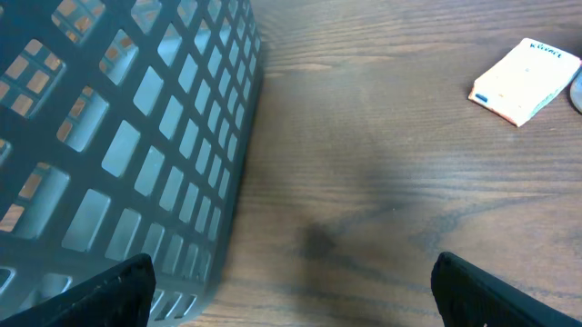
1. what correction lines the end effector up with the grey basket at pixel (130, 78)? horizontal and vertical
(in millimetres)
left: 74 millimetres and up: 48 millimetres
